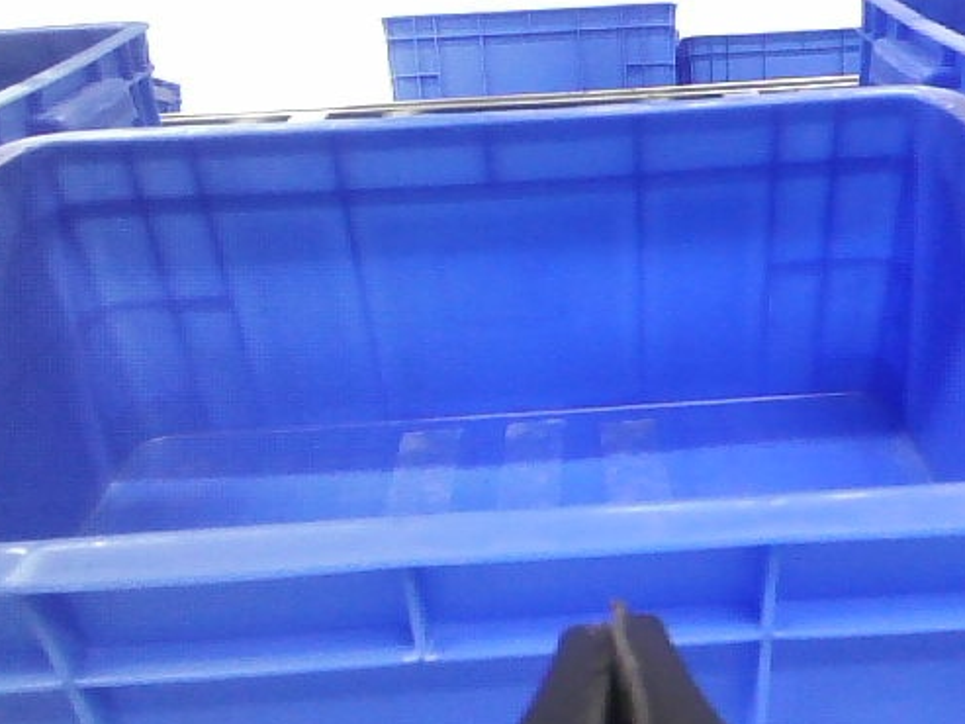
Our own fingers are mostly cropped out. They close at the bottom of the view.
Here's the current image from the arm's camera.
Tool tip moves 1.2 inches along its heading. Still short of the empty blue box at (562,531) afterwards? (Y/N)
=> Y
